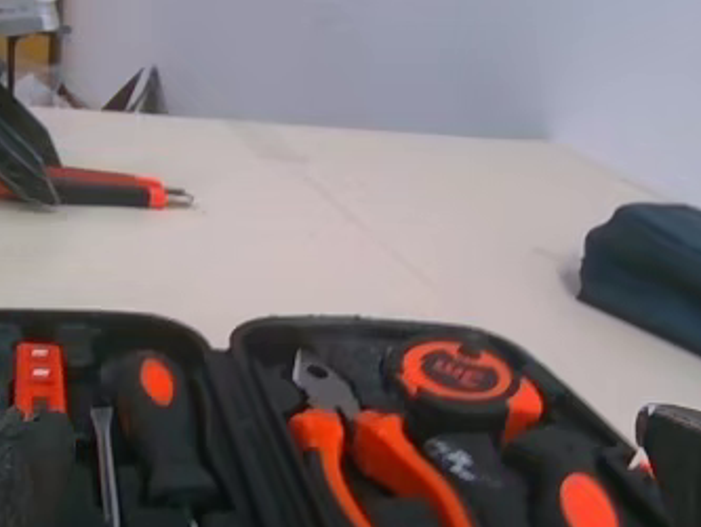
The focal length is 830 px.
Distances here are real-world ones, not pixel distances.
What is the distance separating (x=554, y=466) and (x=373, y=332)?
113 mm

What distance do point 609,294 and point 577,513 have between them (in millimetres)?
296

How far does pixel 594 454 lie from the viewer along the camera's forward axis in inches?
12.51

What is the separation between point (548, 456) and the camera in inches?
11.90

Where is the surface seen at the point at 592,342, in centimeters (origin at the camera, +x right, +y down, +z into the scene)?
(14.1, 4.7, 49.4)

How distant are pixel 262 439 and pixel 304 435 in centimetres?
1.8

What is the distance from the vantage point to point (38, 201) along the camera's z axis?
1.619 feet

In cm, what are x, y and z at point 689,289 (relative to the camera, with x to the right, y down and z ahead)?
(20.5, 1.7, 51.7)

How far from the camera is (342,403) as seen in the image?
0.325 meters

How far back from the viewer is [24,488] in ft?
0.262

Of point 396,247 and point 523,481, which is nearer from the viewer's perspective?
point 523,481

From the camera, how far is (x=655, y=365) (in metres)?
0.484

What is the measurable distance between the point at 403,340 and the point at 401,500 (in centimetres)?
11.7

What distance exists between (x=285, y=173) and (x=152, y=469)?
439 mm

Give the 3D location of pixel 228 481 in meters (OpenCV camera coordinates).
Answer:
(-0.040, 0.071, 0.265)

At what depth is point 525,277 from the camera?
1.887 feet

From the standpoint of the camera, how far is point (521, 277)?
57.3 cm

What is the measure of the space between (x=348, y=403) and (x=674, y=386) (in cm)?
22.5

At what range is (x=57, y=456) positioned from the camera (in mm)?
93
